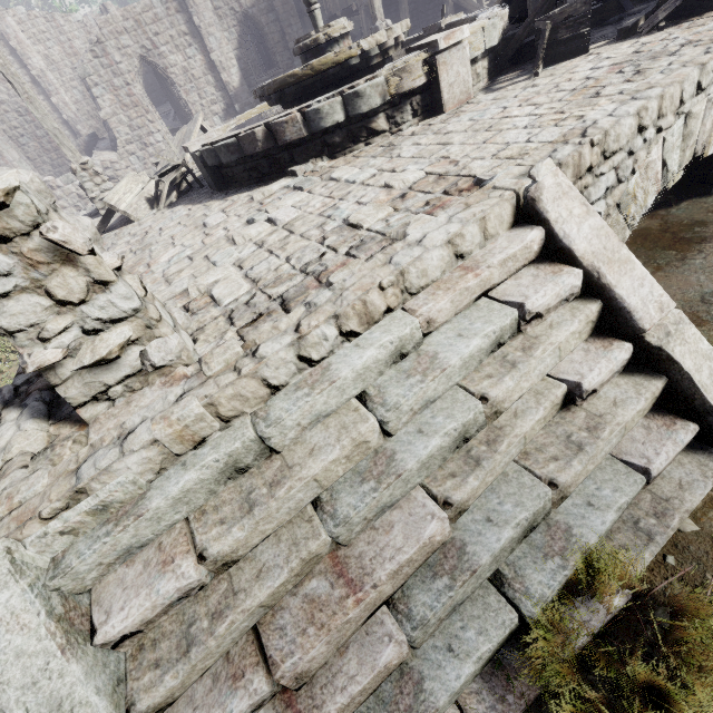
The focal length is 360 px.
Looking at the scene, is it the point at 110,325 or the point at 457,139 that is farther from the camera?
the point at 457,139

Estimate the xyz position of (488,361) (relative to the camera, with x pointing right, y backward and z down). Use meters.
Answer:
(0.84, -2.27, 0.03)

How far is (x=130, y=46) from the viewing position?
768 inches

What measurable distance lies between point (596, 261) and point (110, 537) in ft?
10.2

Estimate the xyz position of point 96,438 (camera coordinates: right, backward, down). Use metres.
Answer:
(-1.46, -2.00, 0.46)

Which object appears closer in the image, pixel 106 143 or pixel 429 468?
pixel 429 468

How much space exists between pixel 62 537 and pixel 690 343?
365 cm

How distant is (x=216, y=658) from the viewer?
172 centimetres

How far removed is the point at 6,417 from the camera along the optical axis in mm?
2441

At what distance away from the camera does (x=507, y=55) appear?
550cm

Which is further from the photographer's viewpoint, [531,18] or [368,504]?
[531,18]

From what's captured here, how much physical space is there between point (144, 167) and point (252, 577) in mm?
26975

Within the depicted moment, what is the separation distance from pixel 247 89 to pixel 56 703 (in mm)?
28741

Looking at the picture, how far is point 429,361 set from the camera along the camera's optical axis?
6.99 ft

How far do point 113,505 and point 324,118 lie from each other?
4.98 m

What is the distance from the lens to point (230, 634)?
1678 millimetres

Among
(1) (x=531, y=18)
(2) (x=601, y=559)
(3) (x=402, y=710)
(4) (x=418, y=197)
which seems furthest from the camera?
(1) (x=531, y=18)

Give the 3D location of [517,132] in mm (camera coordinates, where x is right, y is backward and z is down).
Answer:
(1559, -3453, -2174)

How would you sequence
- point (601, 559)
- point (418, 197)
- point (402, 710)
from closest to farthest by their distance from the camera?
point (402, 710) → point (601, 559) → point (418, 197)

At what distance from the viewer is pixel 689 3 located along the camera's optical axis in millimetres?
4324

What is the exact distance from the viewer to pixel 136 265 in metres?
4.62

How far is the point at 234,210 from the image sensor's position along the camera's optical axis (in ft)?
16.5

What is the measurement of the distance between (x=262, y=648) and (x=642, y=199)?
4343 mm
